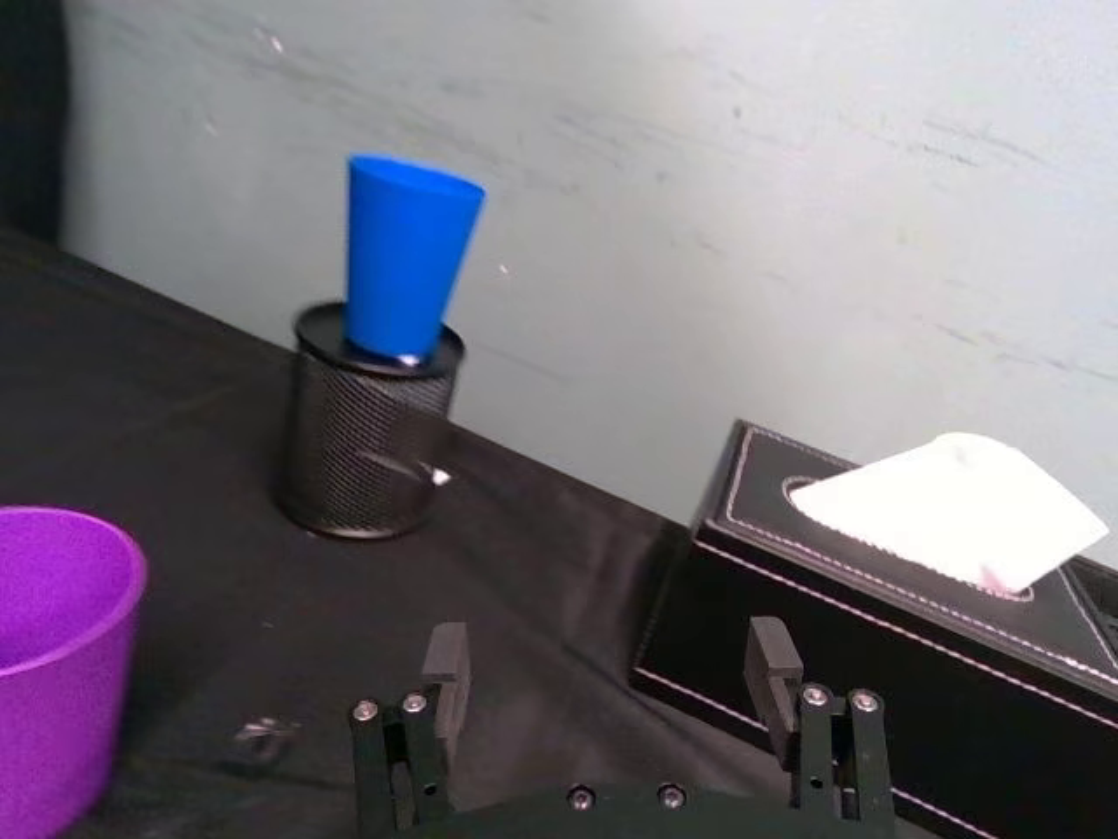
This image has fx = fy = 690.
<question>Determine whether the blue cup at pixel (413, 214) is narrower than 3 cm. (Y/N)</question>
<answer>N.</answer>
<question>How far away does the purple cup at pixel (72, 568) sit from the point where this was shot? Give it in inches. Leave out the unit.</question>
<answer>7.9</answer>
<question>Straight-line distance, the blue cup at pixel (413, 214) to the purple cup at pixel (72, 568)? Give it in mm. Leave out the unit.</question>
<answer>178</answer>
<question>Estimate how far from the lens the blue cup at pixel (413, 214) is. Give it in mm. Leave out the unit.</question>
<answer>289</answer>
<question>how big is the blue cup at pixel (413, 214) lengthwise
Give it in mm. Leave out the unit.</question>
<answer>93</answer>
